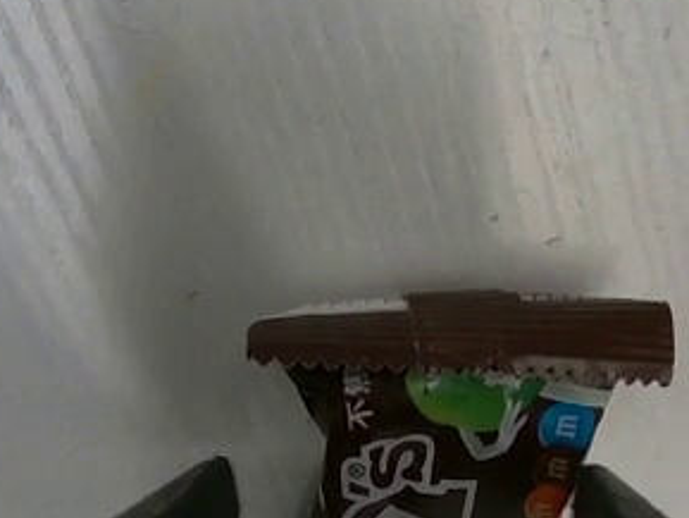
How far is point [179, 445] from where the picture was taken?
The camera is 15.9 cm from point [179, 445].

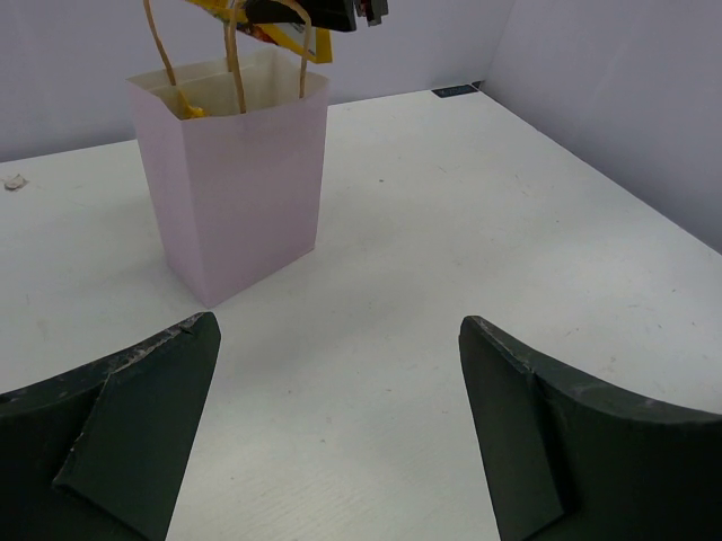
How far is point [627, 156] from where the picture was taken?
The camera is 76.8 cm from point [627, 156].

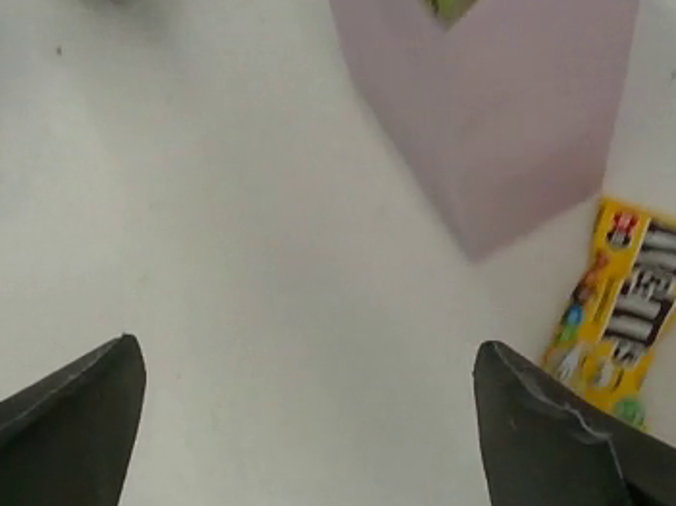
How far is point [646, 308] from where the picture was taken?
The camera is 35.7 cm from point [646, 308].

